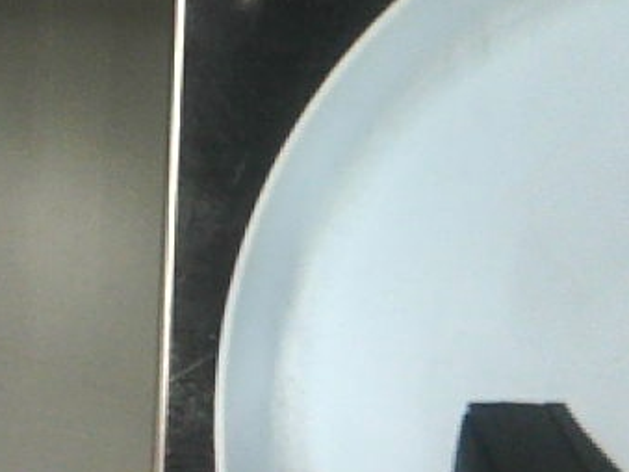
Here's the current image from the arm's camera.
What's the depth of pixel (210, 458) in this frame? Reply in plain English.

Estimated at 16.5 cm.

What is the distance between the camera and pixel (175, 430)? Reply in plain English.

16.5 cm from the camera.

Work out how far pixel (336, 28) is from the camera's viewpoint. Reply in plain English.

It's 17.4 cm away.

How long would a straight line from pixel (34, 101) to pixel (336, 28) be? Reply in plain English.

approx 88.9 cm

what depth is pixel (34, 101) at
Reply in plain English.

I'd say 99.8 cm.

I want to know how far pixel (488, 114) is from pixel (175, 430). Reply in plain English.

About 7.8 cm apart.

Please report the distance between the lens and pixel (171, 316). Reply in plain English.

Around 16.8 cm.

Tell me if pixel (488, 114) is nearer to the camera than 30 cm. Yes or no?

yes

